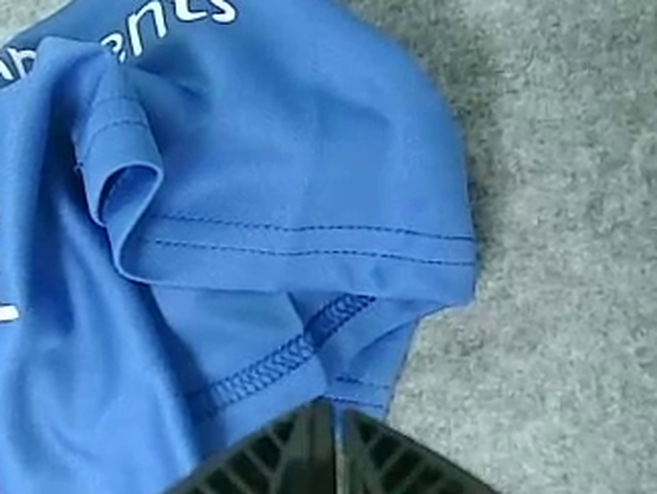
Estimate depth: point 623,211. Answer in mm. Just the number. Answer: 256
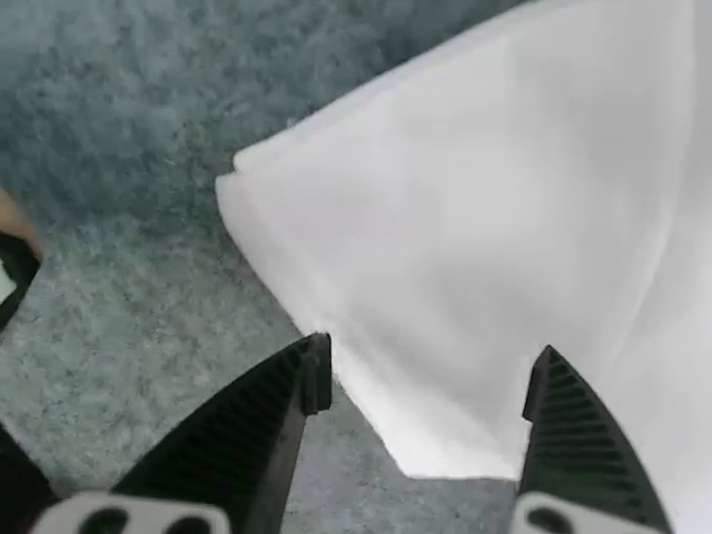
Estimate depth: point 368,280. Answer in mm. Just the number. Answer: 137
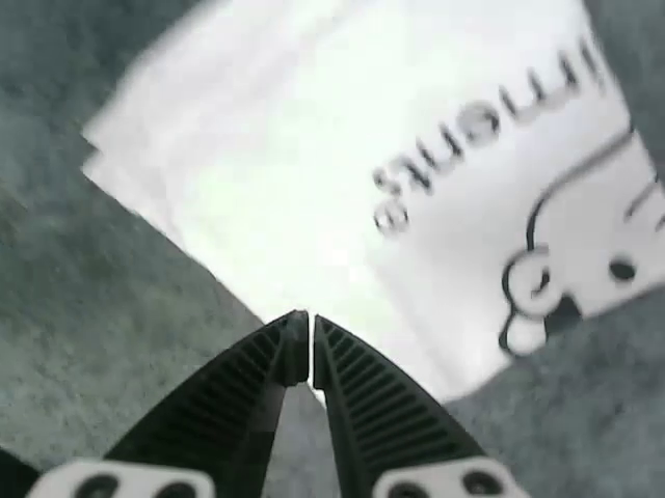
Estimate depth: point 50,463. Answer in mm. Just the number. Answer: 246
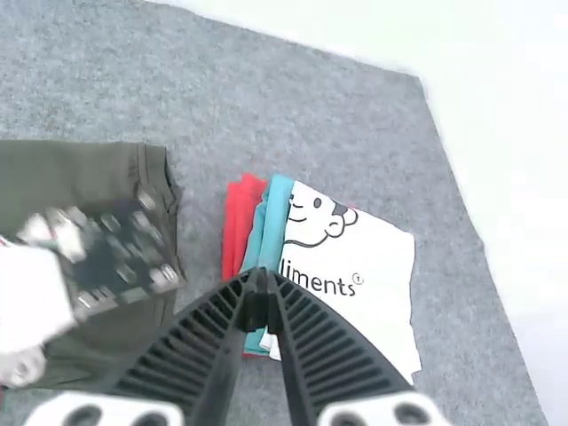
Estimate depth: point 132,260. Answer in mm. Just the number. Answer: 137
